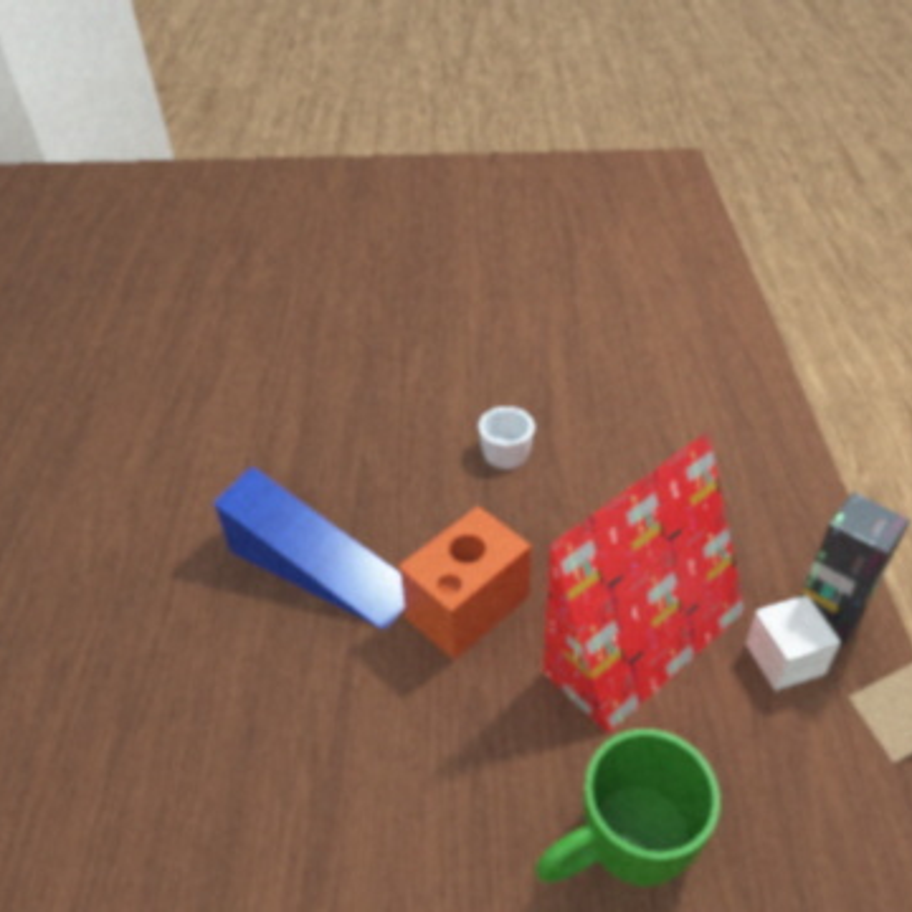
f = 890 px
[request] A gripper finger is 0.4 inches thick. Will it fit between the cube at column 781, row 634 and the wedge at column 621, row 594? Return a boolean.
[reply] True
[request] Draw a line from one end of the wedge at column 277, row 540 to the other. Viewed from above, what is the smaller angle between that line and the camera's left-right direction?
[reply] 32°
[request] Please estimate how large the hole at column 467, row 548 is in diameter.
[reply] 1.0 inches
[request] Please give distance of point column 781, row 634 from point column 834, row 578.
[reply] 2.0 inches
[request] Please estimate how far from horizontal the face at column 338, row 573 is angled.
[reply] 21°
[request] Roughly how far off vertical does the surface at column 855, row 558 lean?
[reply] 0°
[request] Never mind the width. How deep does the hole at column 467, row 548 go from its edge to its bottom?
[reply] 0.9 inches
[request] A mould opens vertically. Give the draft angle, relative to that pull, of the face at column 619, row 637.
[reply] 24°
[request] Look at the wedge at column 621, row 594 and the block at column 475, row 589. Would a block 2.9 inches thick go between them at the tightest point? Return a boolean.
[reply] False
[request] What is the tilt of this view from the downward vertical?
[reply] 45°
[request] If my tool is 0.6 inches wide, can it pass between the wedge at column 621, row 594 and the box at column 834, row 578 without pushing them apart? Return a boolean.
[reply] True
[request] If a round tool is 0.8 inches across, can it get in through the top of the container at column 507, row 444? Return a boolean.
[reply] True
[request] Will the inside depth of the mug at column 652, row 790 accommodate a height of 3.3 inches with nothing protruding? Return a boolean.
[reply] False
